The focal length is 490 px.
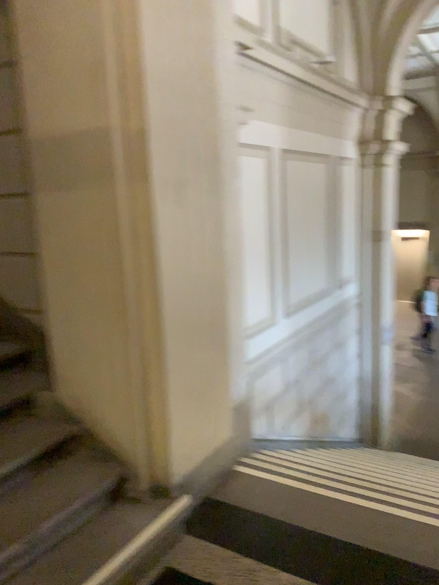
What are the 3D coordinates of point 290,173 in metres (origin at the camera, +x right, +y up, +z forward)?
(0.61, 1.02, 4.27)

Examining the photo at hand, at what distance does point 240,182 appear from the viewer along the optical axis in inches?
124

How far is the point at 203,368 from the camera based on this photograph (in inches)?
96.4

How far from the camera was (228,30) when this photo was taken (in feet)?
9.00

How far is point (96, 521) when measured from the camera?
2.13m

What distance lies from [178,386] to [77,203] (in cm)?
94

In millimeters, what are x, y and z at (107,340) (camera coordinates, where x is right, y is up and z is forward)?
(-510, -225, 2211)

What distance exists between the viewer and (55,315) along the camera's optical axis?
2371 millimetres

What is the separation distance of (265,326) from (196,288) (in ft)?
5.66

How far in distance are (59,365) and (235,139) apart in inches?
65.8

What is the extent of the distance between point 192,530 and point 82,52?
6.97ft

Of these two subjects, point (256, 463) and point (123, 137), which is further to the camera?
point (256, 463)

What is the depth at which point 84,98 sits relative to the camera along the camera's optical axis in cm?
203

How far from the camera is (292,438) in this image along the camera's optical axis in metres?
4.68

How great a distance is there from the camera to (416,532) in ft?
7.07

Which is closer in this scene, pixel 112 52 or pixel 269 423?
pixel 112 52

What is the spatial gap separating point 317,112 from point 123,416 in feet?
12.2

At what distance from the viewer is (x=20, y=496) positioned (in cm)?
210

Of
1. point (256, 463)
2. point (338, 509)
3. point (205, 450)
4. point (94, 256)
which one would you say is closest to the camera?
point (94, 256)

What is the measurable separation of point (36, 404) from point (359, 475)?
2017mm

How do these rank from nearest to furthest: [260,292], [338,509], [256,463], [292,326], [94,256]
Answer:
[94,256] → [338,509] → [256,463] → [260,292] → [292,326]

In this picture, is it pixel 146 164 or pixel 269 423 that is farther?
pixel 269 423

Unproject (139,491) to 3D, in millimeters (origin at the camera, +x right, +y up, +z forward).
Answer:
(-378, -938, 2289)
